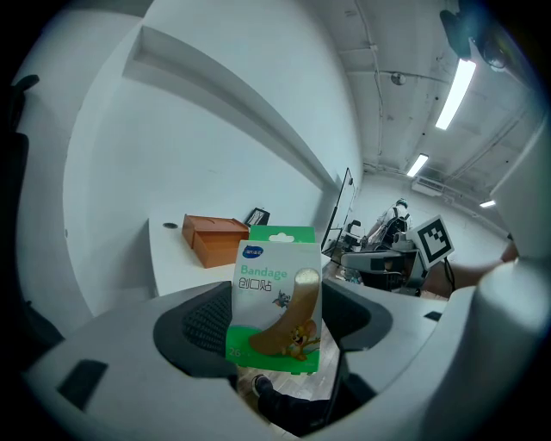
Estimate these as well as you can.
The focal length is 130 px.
Prompt: Depth difference? pixel <312, 116> vs. pixel <232, 229>. Roughly is fine. Use a full sentence.
Response: Pixel <312, 116> is farther from the camera than pixel <232, 229> by 40 cm.

